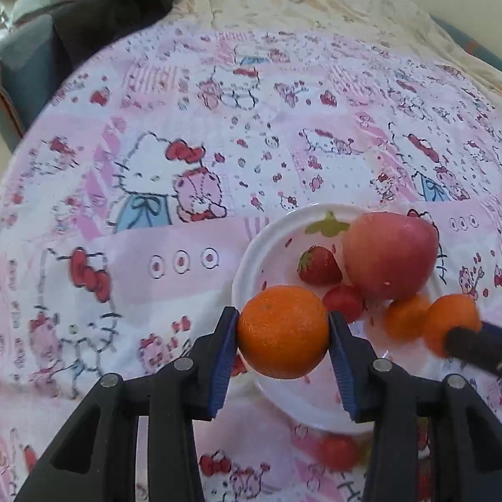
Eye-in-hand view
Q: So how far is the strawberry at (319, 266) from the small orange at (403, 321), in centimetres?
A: My estimate is 8 centimetres.
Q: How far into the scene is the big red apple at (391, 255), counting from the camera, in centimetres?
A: Roughly 17 centimetres.
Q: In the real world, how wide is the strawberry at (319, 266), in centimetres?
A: 3 centimetres, roughly.
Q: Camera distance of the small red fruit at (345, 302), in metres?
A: It's about 0.19 metres away.
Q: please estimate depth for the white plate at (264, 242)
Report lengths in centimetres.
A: Its depth is about 20 centimetres.
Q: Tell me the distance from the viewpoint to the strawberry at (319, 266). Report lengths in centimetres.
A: The depth is 20 centimetres.
